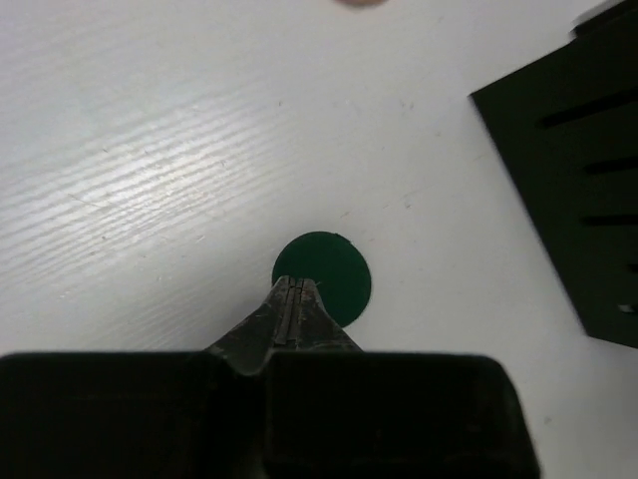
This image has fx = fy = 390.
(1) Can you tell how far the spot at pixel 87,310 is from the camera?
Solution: Approximately 0.178 m.
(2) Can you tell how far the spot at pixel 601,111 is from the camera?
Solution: Approximately 0.181 m.
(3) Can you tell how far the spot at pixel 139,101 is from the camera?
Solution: Approximately 0.183 m.
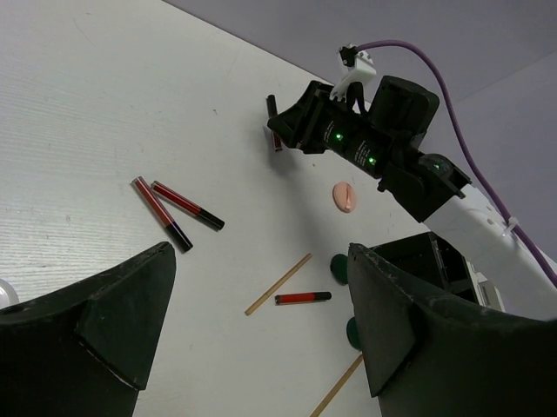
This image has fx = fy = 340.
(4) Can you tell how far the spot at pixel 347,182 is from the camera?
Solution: Approximately 0.674 m.
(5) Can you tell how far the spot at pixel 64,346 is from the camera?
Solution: Approximately 0.073 m.
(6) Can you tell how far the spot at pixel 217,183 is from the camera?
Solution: Approximately 0.475 m.
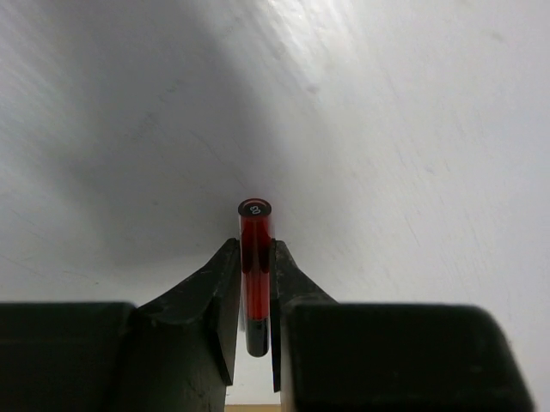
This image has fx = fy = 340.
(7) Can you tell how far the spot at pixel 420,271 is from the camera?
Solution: Approximately 0.191 m.
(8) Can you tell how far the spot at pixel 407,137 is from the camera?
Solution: Approximately 0.133 m.
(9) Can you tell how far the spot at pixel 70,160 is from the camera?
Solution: Approximately 0.115 m.
